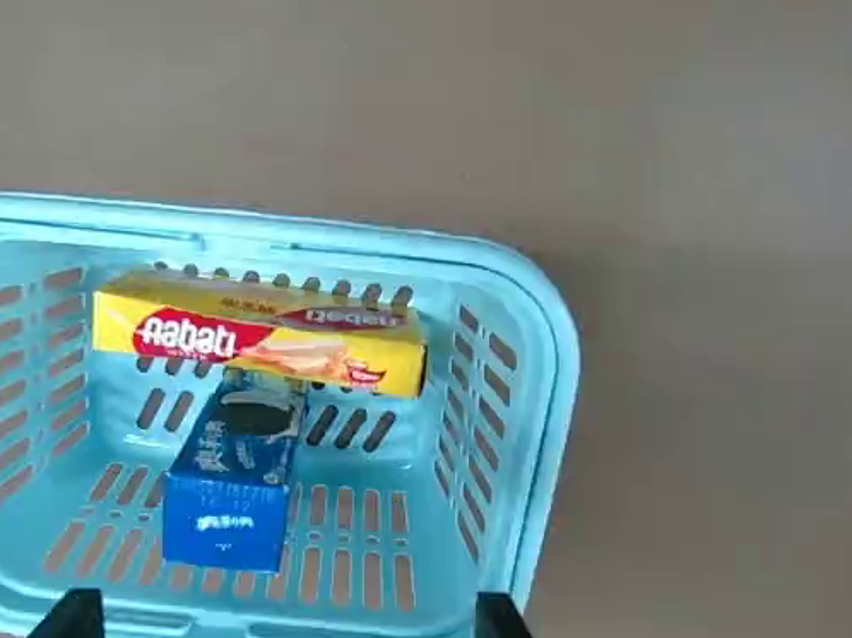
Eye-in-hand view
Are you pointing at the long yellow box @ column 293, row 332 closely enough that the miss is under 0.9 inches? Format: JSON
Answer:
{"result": false}
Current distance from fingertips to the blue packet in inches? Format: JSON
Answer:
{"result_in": 7.1}
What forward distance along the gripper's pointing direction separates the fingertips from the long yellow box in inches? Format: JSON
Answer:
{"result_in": 9.5}
